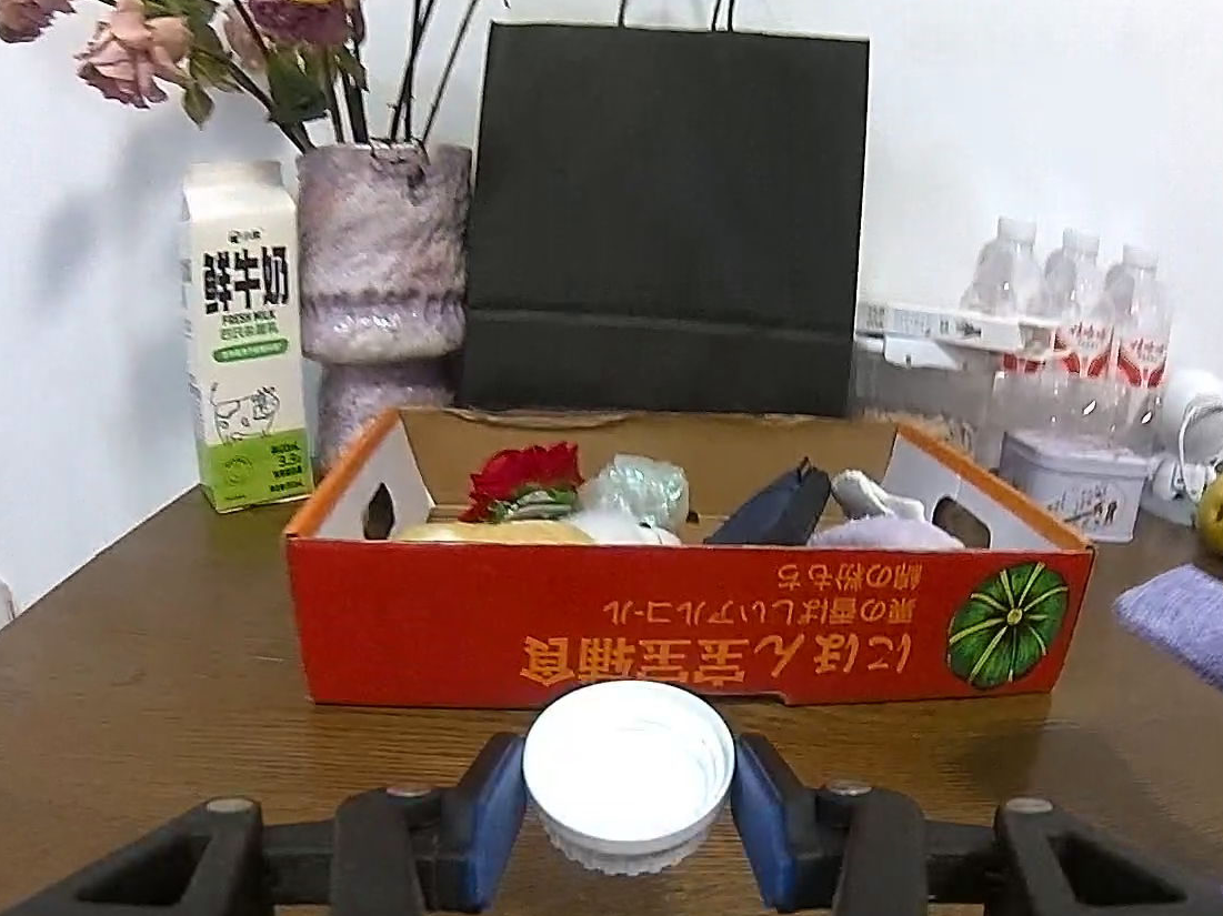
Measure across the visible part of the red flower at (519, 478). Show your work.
True span ≈ 5.0 cm
Edge pixels: (471, 494), (577, 459)
Apparent span = sqrt((577 - 471)^2 + (494 - 459)^2) = 112 px
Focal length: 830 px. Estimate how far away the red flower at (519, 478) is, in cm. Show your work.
Depth = focal length * true span / apparent span = 830 * 5.0 / 112 = 37.1 cm
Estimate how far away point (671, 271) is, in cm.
50.4
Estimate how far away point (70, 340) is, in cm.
62.4
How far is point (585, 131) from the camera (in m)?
0.476
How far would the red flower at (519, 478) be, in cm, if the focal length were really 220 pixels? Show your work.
Depth = focal length * true span / apparent span = 220 * 5.0 / 112 = 9.8 cm
